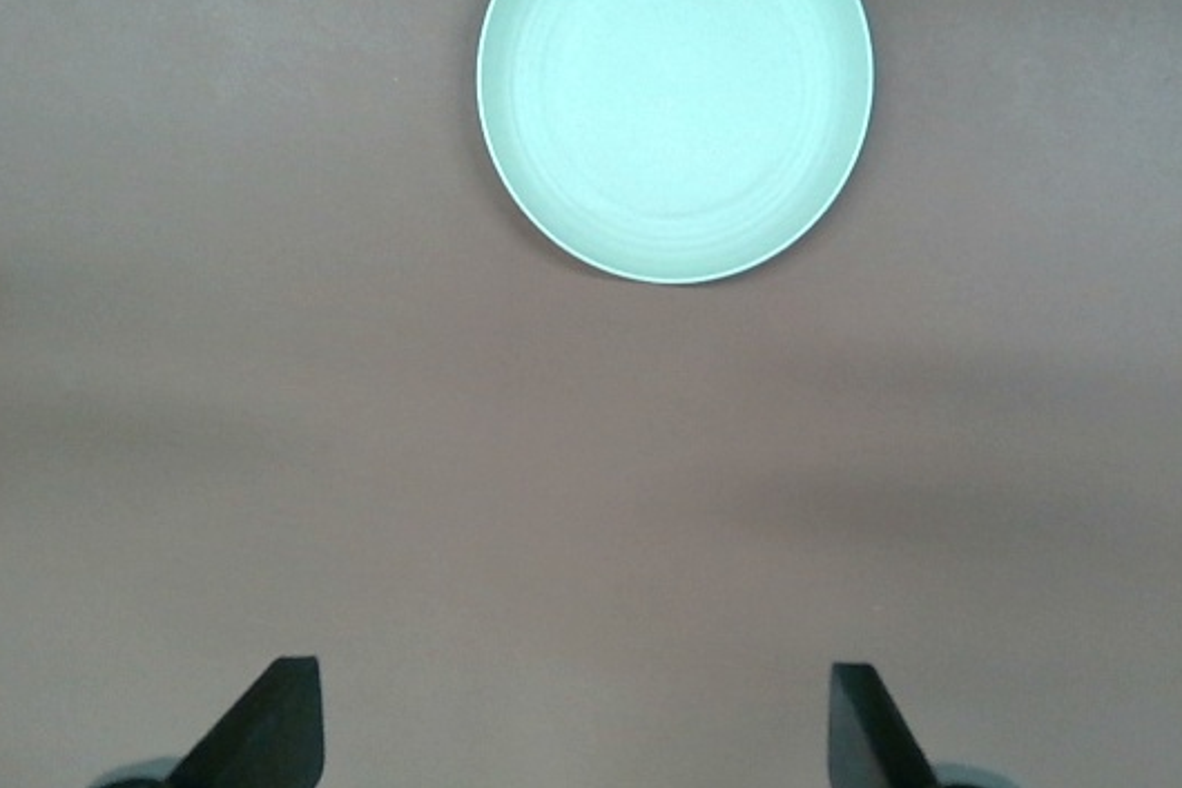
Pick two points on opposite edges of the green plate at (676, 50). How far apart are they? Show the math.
True span ≈ 22.4 cm
Opposite edges: (478, 75), (873, 75)
Apparent span = 873 - 478 = 395 px
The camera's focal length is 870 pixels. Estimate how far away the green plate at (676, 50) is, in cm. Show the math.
Distance = focal length · true span / apparent span = 870 · 22.4 / 395 = 49.3 cm
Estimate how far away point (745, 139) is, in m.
0.514
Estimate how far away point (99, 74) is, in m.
0.508
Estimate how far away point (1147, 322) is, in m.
0.548
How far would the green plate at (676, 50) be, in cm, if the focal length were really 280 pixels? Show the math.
Distance = focal length · true span / apparent span = 280 · 22.4 / 395 = 15.9 cm
